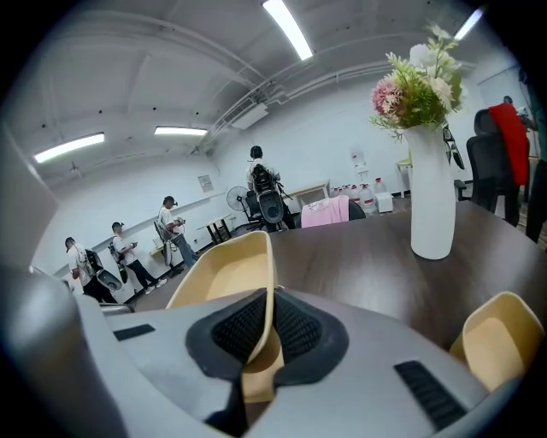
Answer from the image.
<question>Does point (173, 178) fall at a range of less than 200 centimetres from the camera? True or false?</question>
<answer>false</answer>
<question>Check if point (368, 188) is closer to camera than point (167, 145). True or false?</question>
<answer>true</answer>
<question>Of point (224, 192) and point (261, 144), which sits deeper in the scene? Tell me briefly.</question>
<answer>The farther one is point (224, 192).</answer>
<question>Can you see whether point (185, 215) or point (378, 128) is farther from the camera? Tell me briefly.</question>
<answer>The farther one is point (185, 215).</answer>
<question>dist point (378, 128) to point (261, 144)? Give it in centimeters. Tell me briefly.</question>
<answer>About 274 centimetres, straight-line.</answer>
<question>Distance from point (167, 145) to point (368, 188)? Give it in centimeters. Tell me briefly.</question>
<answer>Around 466 centimetres, point to point.</answer>
